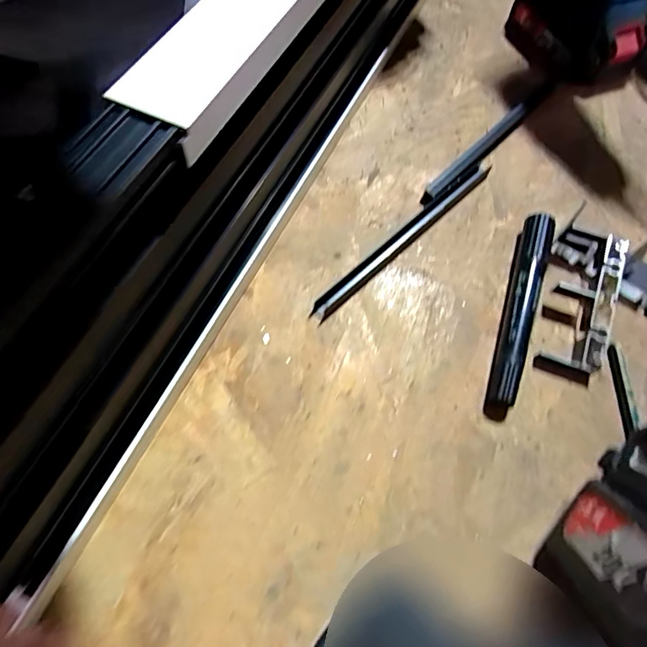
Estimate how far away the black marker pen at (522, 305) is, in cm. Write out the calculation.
Edges: (540, 213), (496, 421)
Real span parallel to the image plane ≈ 13.6 cm
Span in pixels = sqrt((540 - 496)^2 + (421 - 213)^2) = 213 px
Focal length ≈ 460 px
Distance = focal length * real span / span in pixels = 460 * 13.6 / 213 = 29.4 cm
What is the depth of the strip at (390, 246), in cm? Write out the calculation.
Edges: (313, 316), (481, 168)
Real span parallel to the image plane ≈ 15.6 cm
Span in pixels = sqrt((481 - 313)^2 + (316 - 168)^2) = 224 px
Distance = focal length * real span / span in pixels = 460 * 15.6 / 224 = 32.0 cm
